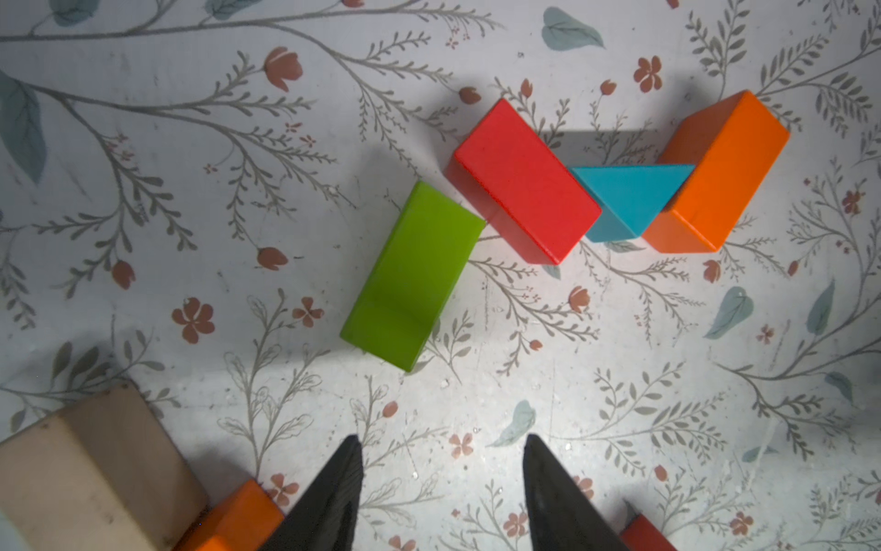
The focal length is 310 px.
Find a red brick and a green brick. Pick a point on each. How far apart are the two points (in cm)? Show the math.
Red brick: pixel (526, 179), depth ≈ 11.7 cm
Green brick: pixel (412, 274), depth ≈ 11.2 cm
Offset in the image plane ≈ 5.5 cm
Depth offset = 11.7 - 11.2 = 0.5 cm
Straight-line distance = √(offset in the image plane² + depth offset²) = √(5.5² + 0.5²) = 5.5 cm
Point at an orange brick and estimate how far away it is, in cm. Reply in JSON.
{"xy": [719, 171], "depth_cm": 12.9}
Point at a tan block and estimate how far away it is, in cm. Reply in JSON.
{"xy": [91, 472], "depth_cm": 10.1}
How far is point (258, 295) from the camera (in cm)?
13.2
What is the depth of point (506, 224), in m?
0.13
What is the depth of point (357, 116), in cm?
13.4
